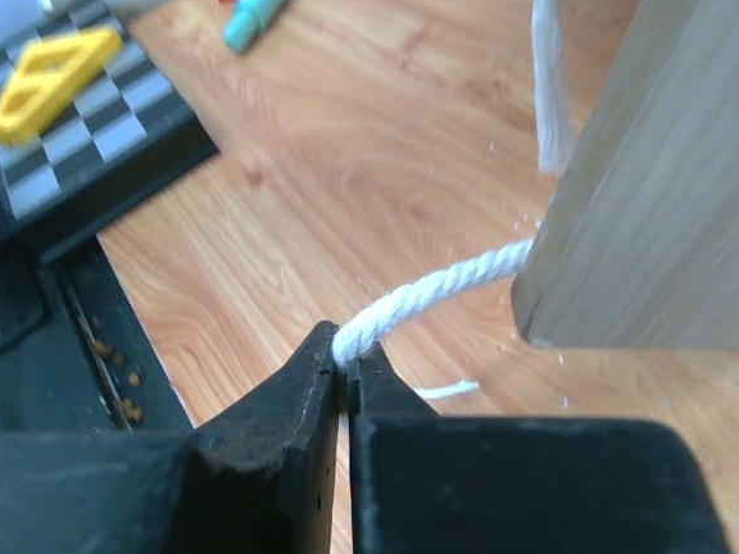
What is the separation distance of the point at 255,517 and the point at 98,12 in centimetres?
62.2

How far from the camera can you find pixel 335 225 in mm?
341

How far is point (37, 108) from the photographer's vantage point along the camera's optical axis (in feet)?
1.394

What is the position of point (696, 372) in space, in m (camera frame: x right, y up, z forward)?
(0.140, -0.041, 0.235)

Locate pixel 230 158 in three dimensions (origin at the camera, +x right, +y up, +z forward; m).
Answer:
(-0.104, 0.089, 0.408)

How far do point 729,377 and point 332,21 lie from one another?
0.407 metres

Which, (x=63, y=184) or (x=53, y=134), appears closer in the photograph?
(x=63, y=184)

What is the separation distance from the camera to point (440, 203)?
32.8 cm

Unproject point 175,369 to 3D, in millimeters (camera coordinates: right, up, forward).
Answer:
(-111, -53, 313)

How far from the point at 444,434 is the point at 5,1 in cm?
72.5

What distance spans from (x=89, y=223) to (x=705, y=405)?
0.392 metres

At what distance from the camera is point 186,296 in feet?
1.122

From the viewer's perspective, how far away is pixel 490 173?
33.0 centimetres

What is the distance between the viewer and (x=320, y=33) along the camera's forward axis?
471 mm

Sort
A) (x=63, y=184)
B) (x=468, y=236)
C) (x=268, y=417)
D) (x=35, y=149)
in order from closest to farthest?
(x=268, y=417) → (x=468, y=236) → (x=63, y=184) → (x=35, y=149)

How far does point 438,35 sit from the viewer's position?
1.389 feet

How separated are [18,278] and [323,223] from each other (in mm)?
221

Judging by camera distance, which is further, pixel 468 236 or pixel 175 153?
pixel 175 153

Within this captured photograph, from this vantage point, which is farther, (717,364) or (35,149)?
(35,149)

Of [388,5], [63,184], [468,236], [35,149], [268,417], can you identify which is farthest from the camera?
[388,5]

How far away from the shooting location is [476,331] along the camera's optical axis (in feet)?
0.901

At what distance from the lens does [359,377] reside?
0.103 m

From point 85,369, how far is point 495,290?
247 mm
